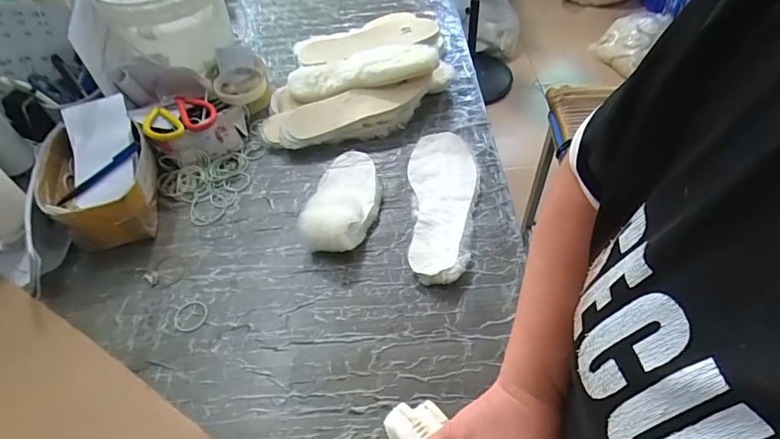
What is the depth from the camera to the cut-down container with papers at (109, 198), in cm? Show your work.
Edge pixels: (95, 99), (95, 250)
Physical size parallel to the image plane ≈ 22.2 cm
Apparent size = 250 - 99 = 151 px
Focal length ≈ 460 px
Distance from the camera = focal length * physical size / apparent size = 460 * 22.2 / 151 = 67.6 cm
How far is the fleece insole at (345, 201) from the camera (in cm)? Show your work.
Edge pixels: (369, 156), (312, 251)
Physical size parallel to the image plane ≈ 16.0 cm
Apparent size = sqrt((369 - 312)^2 + (251 - 156)^2) = 111 px
Distance from the camera = focal length * physical size / apparent size = 460 * 16.0 / 111 = 66.3 cm
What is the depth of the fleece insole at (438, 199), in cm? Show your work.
Edge pixels: (442, 133), (444, 284)
Physical size parallel to the image plane ≈ 21.8 cm
Apparent size = sqrt((444 - 442)^2 + (284 - 133)^2) = 151 px
Distance from the camera = focal length * physical size / apparent size = 460 * 21.8 / 151 = 66.4 cm
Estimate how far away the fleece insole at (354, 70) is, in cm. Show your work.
Edge pixels: (287, 87), (438, 53)
Physical size parallel to the image plane ≈ 26.5 cm
Apparent size = sqrt((438 - 287)^2 + (87 - 53)^2) = 155 px
Distance from the camera = focal length * physical size / apparent size = 460 * 26.5 / 155 = 78.6 cm
